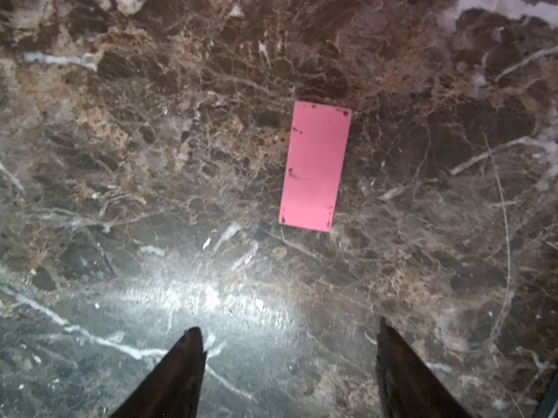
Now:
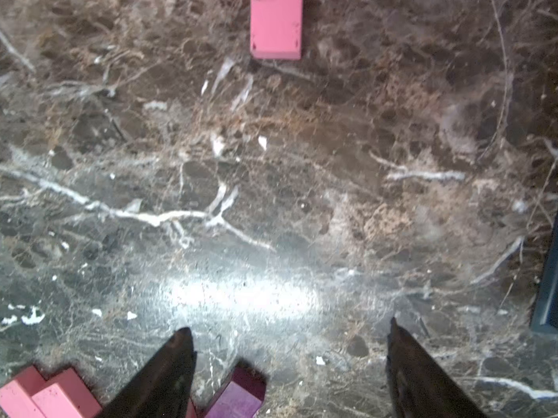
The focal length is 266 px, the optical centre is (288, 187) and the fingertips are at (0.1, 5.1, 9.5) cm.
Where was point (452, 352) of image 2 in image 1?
out of view
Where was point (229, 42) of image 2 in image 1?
[238, 208]
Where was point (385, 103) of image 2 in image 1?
[387, 293]
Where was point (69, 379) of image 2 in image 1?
out of view
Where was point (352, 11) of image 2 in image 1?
[368, 206]
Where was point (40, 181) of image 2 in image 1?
[17, 296]
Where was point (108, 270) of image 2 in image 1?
[80, 389]
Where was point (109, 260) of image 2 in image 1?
[83, 381]
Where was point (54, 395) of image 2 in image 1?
out of view
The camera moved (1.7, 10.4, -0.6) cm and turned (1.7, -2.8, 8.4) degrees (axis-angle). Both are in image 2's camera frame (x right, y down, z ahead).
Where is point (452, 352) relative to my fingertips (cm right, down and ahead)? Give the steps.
In image 1: out of view, so can't triangulate
Estimated depth ≈ 19.1 cm
Right of the camera ≈ 11.9 cm
Down from the camera ≈ 11.1 cm
From the fingertips = (right, down, depth) - fingertips = (11.9, 11.1, 19.1) - (0.1, 5.1, 9.5) = (11.8, 6.0, 9.6) cm
Between the fingers? no
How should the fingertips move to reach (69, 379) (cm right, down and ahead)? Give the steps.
In image 1: out of view, so can't triangulate
Estimated depth ≈ 21.4 cm
Right of the camera ≈ -17.7 cm
Down from the camera ≈ 14.4 cm
From the fingertips = (right, down, depth) - fingertips = (-17.7, 14.4, 21.4) - (0.1, 5.1, 9.5) = (-17.8, 9.3, 11.9) cm
Between the fingers? no
